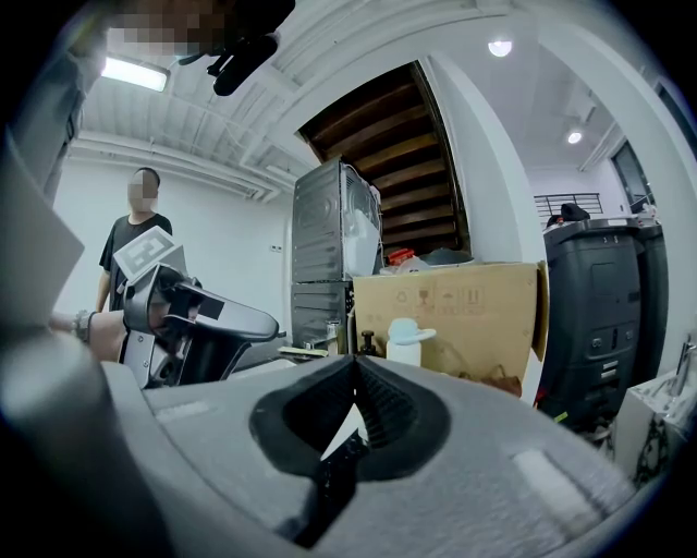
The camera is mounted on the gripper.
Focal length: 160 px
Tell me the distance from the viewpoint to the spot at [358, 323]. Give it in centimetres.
55.6 centimetres
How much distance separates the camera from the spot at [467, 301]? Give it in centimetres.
36.4 centimetres
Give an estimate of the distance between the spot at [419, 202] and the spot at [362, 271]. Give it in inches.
57.1 inches
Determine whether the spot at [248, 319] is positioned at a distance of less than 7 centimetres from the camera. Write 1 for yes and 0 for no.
0
